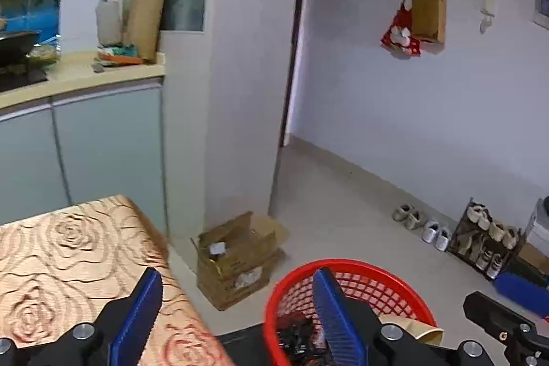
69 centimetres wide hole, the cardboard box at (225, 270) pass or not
yes
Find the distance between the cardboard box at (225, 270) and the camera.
96.3 centimetres
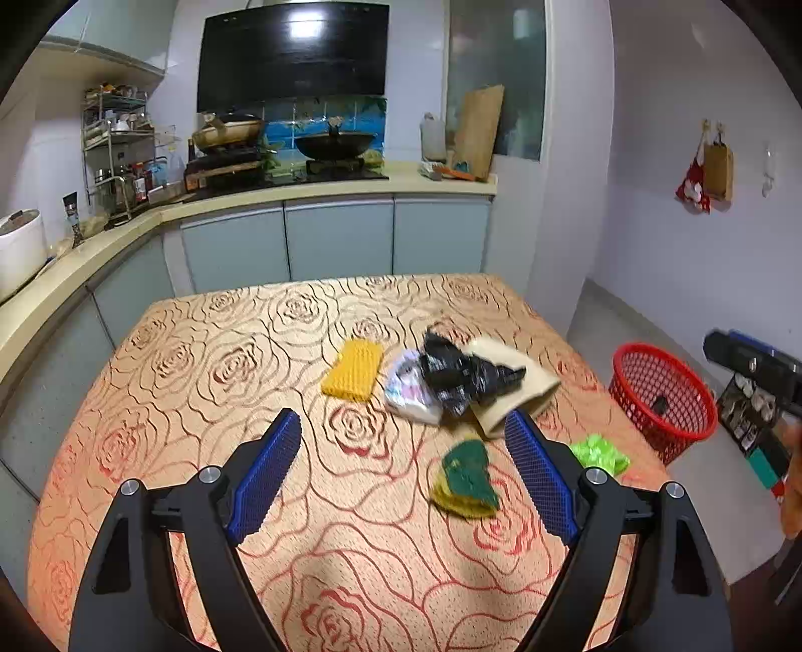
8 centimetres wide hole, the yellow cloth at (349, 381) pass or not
yes
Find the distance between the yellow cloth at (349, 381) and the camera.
28.9 centimetres
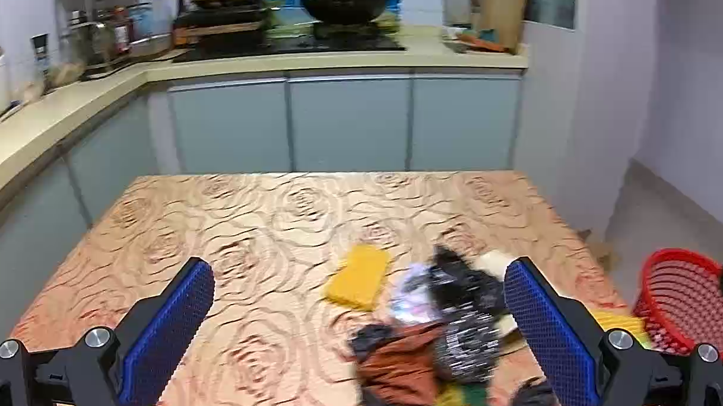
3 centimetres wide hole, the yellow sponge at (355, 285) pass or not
no
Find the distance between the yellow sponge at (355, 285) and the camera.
33.0 centimetres
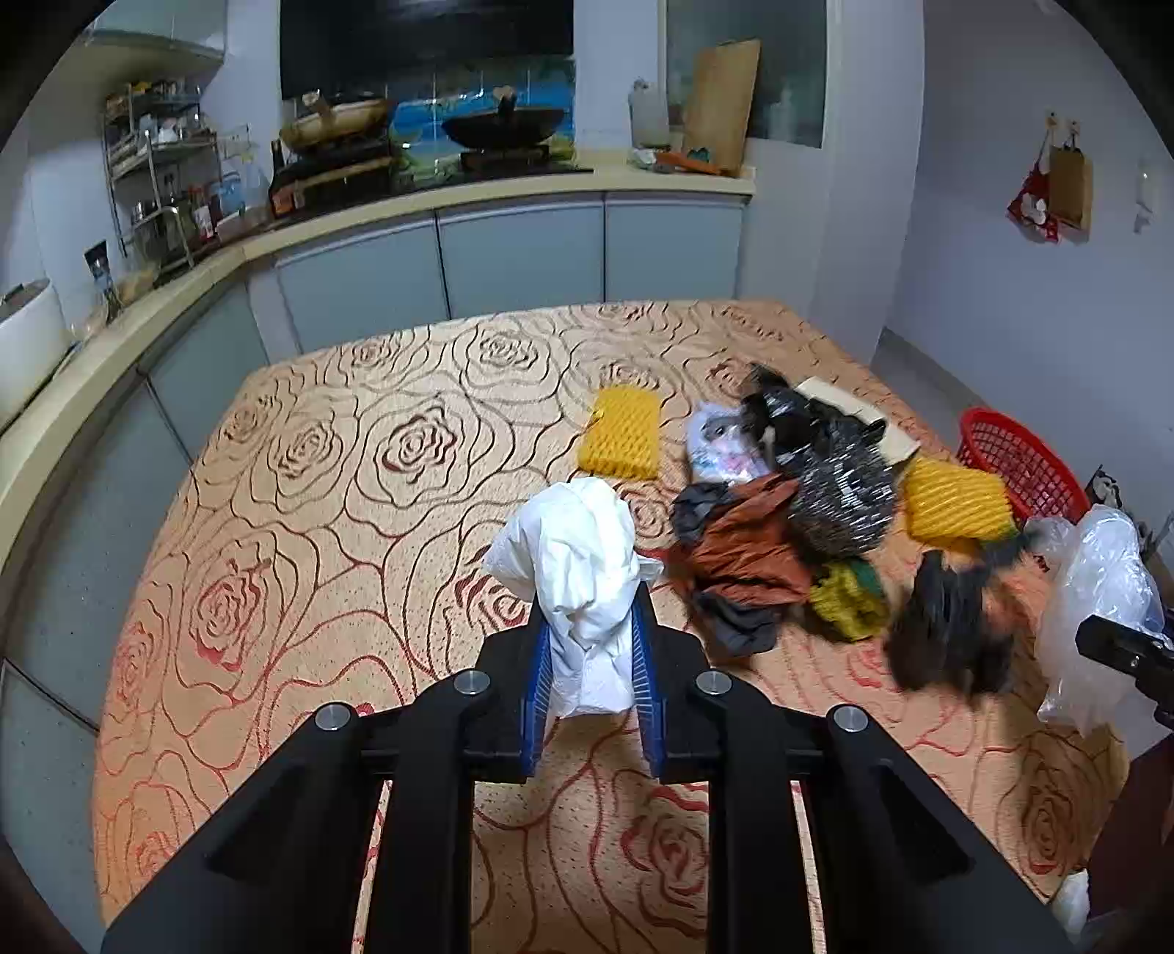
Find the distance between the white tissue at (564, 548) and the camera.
10.4 centimetres
